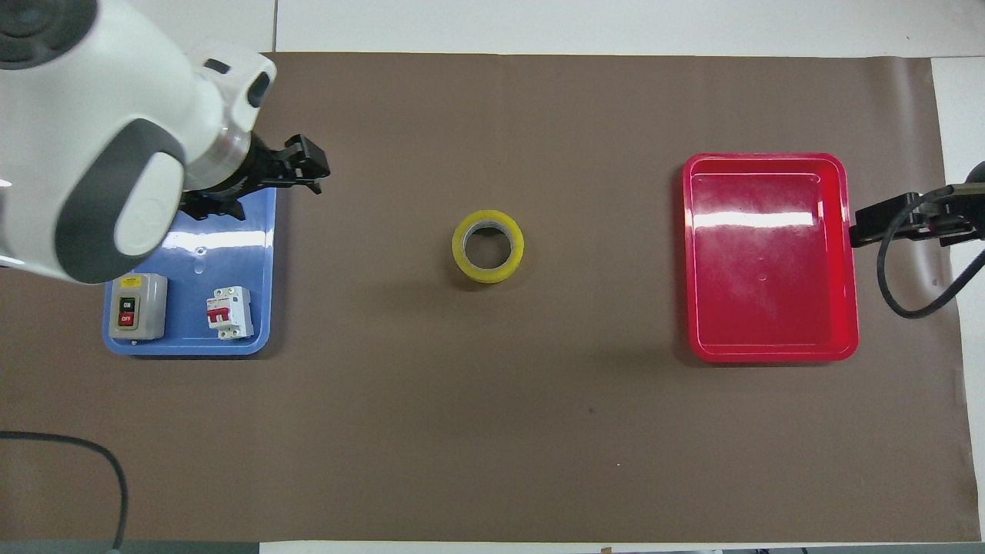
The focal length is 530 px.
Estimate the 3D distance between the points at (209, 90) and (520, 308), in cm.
55.1
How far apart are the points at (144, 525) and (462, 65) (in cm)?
88.8
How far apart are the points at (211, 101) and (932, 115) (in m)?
1.075
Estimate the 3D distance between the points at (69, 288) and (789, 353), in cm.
115.2
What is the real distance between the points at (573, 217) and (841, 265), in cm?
42.9
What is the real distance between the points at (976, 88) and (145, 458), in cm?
148.1
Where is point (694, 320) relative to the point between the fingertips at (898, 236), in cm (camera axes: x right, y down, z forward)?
-8.6, 10.8, 30.3
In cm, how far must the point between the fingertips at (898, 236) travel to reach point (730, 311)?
33.8
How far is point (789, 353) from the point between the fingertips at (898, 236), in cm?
34.3
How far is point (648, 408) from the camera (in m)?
0.838
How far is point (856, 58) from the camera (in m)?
0.898
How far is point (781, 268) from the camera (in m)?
0.850
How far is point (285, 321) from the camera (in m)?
0.845
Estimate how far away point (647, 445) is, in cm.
82.9
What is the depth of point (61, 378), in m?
0.843
